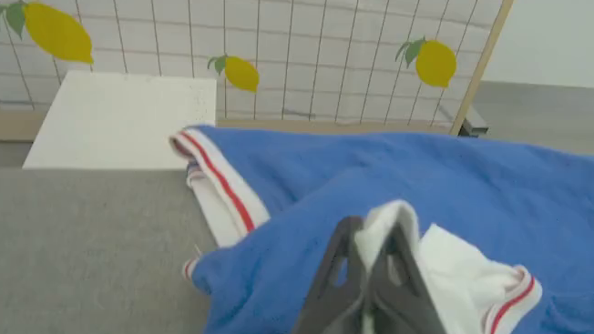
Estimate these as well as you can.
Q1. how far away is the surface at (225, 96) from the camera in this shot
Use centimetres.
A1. Depth: 78.1 centimetres.

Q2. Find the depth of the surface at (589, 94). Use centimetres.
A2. I'd say 107.8 centimetres.

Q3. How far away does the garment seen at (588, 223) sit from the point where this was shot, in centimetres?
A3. Looks like 24.5 centimetres.

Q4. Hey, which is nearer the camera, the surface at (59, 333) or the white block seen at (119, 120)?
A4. Should be the surface at (59, 333).

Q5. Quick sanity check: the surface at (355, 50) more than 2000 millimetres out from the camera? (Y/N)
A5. N.

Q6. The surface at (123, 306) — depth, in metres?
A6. Around 0.193 metres.

